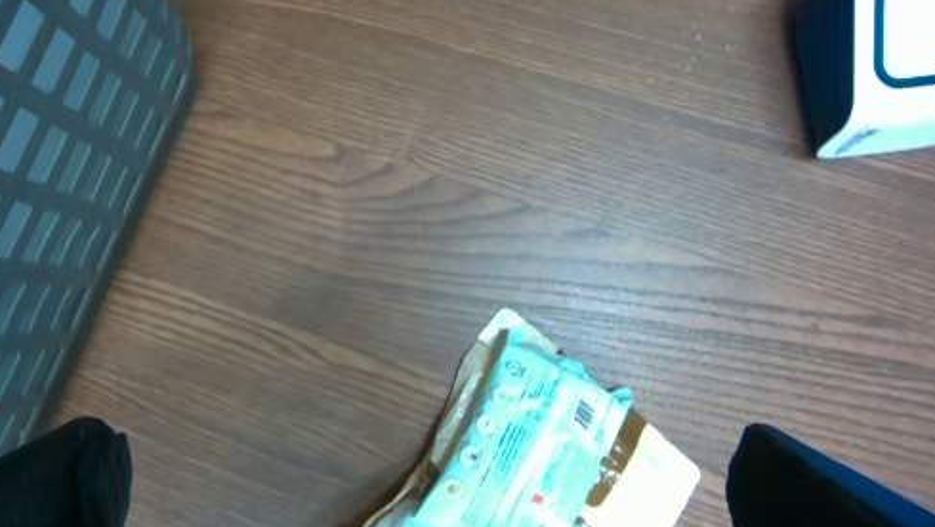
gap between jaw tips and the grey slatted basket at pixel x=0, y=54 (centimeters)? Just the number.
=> 22.7
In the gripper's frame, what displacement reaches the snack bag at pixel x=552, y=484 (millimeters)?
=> 73 to the right / 194 down / 171 forward
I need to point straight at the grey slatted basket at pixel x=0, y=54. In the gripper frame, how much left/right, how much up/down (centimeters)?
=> 15.4 to the left / 3.3 up
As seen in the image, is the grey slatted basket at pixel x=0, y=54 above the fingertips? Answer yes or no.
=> yes
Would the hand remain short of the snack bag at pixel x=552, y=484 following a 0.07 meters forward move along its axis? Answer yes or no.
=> yes
